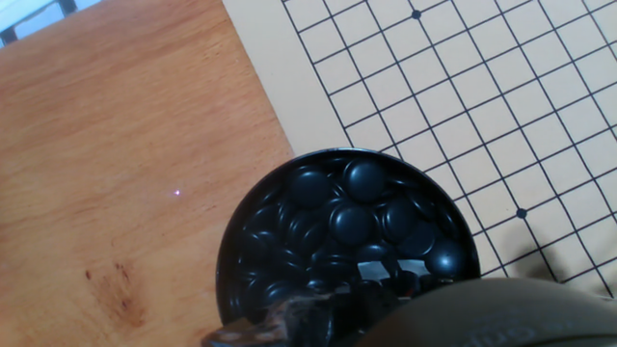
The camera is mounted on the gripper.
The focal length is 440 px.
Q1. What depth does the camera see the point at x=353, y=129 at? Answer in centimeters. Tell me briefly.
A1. The estimated depth of the point at x=353, y=129 from the camera is 26.9 cm.

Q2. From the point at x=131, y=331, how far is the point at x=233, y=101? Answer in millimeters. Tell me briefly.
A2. Going straight from the point at x=131, y=331 to the point at x=233, y=101 covers 153 mm.

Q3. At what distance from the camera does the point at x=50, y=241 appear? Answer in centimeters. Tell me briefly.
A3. The distance between the lens and the point at x=50, y=241 is 27.3 cm.

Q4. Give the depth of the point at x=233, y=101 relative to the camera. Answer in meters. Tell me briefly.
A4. The camera sees the point at x=233, y=101 at a depth of 0.275 m.

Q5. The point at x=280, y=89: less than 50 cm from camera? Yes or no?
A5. Yes

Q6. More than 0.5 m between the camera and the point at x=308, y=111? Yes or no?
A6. No

